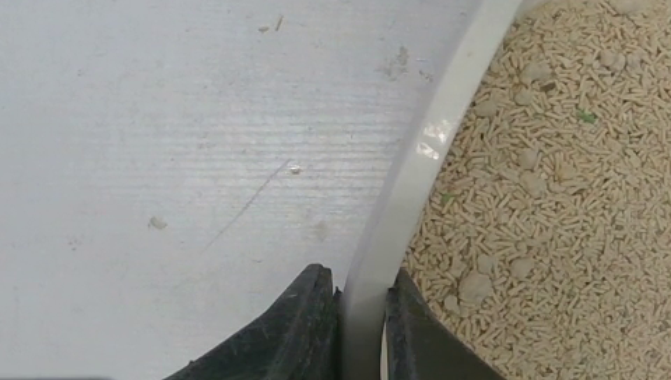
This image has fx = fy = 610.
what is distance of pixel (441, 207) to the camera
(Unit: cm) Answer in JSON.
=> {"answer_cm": 21.6}
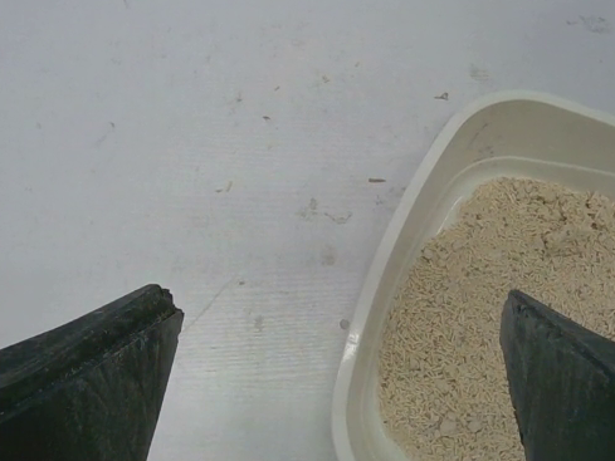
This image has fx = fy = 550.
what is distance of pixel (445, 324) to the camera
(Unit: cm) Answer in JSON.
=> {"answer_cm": 36.6}
